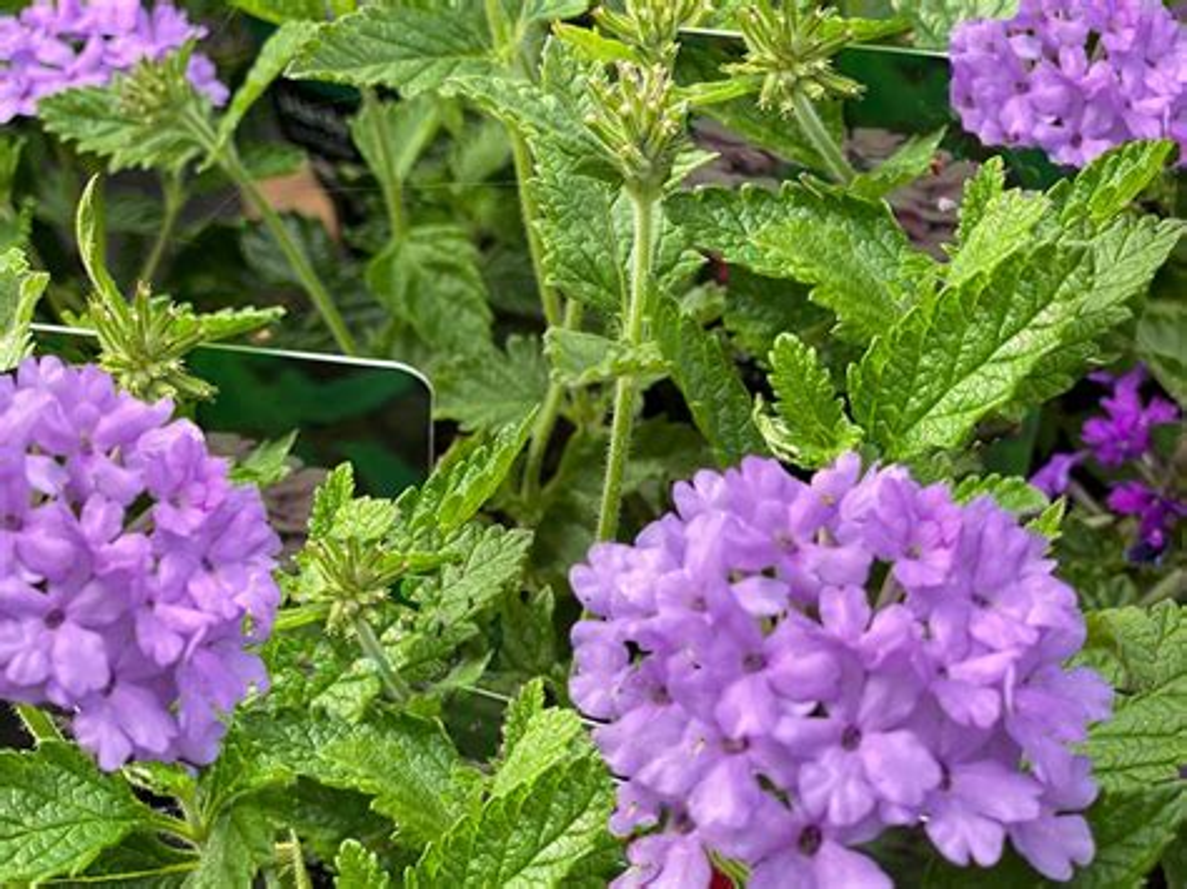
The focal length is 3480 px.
Judging by the image, how wide do you think the green stem at column 627, row 381 is?
0.002 m

Can you tell me which is farther away, the small green leaflet at column 812, row 246 or the purple verbena flower cluster at column 1125, row 452?
A: the small green leaflet B: the purple verbena flower cluster
B

I'm wondering whether the purple verbena flower cluster at column 1125, row 452 is less wide than 0.01 m.
A: Yes B: No
B

0.03 m of clearance, enough for the blurred purple flower at column 1125, row 419?
A: No B: Yes
B

Need the closer of the blurred purple flower at column 1125, row 419 and the green stem at column 627, row 381 to the camera.
A: the green stem B: the blurred purple flower
A

